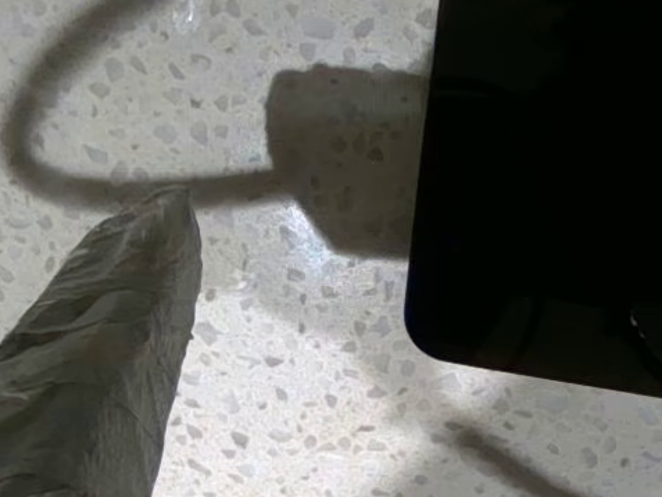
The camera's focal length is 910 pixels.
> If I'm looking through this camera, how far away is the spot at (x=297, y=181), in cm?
Depth: 15.5 cm.
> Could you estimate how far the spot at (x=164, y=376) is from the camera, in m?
About 0.109 m.
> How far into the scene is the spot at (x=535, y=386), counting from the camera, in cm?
The depth is 15.7 cm.
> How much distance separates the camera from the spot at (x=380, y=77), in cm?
About 14.5 cm.
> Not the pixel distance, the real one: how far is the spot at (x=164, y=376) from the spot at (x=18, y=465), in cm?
That's roughly 2.9 cm.
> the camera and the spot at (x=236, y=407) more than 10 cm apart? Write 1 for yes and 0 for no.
1
